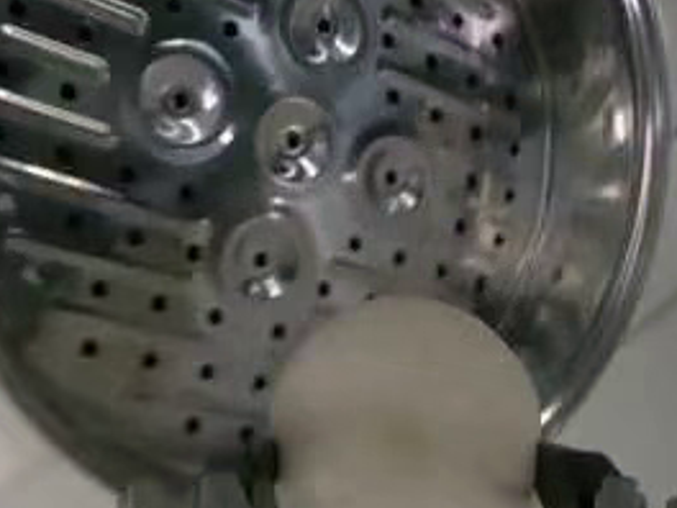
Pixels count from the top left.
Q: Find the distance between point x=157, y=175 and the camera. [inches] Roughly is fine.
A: 13 in.
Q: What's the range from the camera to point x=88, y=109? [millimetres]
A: 320 mm.
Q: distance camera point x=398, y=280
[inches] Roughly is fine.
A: 15 in.
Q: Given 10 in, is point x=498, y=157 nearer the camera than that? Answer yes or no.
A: No.
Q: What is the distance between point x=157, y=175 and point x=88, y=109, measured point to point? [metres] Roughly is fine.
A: 0.04 m.
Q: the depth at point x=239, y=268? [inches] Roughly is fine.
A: 14 in.
